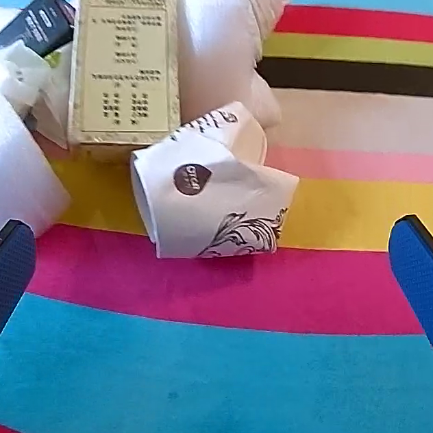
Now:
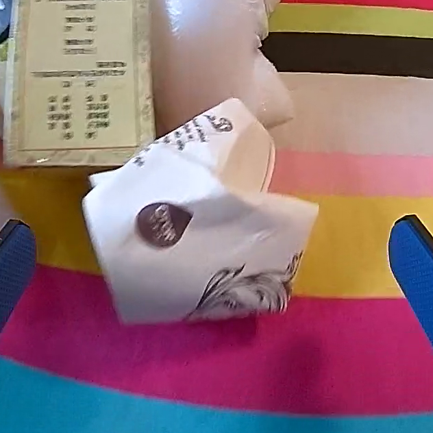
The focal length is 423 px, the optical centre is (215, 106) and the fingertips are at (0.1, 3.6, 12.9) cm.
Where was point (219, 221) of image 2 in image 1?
[230, 179]
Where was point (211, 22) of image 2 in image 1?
[221, 46]
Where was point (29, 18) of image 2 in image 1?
[87, 34]
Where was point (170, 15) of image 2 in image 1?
[192, 38]
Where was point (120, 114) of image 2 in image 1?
[156, 108]
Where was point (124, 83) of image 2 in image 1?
[159, 86]
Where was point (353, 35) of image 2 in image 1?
[333, 60]
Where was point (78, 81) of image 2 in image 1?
[125, 83]
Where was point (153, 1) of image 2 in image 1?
[180, 27]
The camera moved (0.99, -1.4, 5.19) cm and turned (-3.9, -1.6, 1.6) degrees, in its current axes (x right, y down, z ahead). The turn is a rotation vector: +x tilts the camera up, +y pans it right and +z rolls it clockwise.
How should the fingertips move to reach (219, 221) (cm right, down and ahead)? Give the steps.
In image 1: (230, 179)
Lens distortion: small
Corrected for the turn = (230, 179) rotated by (3.9, 1.6, -1.6) degrees = (243, 149)
Parallax in y = 149 - 221 = -72 px
Pixels from centre = 149 - 106 = 43 px
Depth = (focal length * move down - pixels from centre * move ahead) / parallax = (423 * (-1.4) - 43 * 5.19) / (-72) = (-592.2 - 223.17) / (-72) = -815.37 / (-72) = 11.3 cm
Right of the camera = (x - centre x) * depth / focal length = (219 - 215) * 11.3 / 423 = 0.1 cm
Down from the camera = (y - centre y) * depth / focal length = (221 - 106) * 11.3 / 423 = 3.1 cm
Offset = (right, down, depth) - fingertips = (0.1, 3.1, 11.3) - (0.1, 3.6, 12.9) = (0.0, -0.5, -1.6) cm
Is that point where the fingertips would close? yes
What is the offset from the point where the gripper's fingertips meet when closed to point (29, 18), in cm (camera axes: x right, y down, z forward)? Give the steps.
In image 1: (87, 34)
Lens distortion: too large to triangulate
Depth: about 13.8 cm
Right of the camera: about -6.6 cm
Down from the camera: about -3.1 cm
Offset = (right, down, depth) - fingertips = (-6.6, -3.1, 13.8) - (0.1, 3.6, 12.9) = (-6.7, -6.7, 0.9) cm
Is that point where the fingertips would close? no
